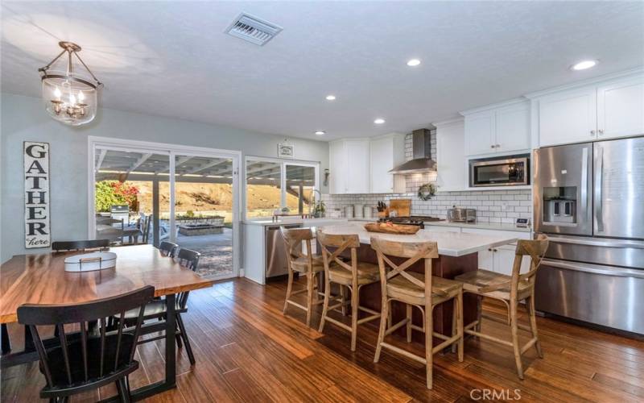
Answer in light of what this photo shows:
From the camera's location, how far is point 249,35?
7.29 ft

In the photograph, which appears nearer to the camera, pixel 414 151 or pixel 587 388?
pixel 587 388

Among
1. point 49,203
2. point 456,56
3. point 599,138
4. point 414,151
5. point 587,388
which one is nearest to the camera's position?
point 587,388

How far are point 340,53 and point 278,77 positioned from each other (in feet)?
2.48

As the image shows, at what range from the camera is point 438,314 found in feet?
8.21

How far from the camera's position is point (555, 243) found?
3246mm

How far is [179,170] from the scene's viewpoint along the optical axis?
4.68 meters

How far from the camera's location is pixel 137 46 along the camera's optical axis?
237 cm

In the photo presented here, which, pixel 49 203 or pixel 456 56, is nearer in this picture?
pixel 456 56

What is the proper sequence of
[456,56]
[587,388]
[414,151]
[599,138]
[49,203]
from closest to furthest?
[587,388] → [456,56] → [599,138] → [49,203] → [414,151]

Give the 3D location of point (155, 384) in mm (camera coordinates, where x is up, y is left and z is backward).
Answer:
(-1207, 1096, -2014)

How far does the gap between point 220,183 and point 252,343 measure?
3.02 meters

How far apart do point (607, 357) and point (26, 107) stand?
20.4ft

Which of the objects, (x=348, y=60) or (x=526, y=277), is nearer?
(x=526, y=277)

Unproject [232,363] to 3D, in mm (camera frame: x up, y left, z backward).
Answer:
(-1268, 705, -2400)

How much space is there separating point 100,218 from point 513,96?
5389 millimetres

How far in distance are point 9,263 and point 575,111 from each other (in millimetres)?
5320

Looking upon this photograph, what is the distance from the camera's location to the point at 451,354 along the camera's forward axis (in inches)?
98.0

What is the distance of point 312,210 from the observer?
6.20m

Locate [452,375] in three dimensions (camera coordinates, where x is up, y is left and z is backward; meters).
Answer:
(-1.25, -0.94, -2.19)

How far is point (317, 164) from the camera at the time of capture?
621cm

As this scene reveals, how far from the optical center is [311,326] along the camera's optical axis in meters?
3.06

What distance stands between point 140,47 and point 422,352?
3.30 metres
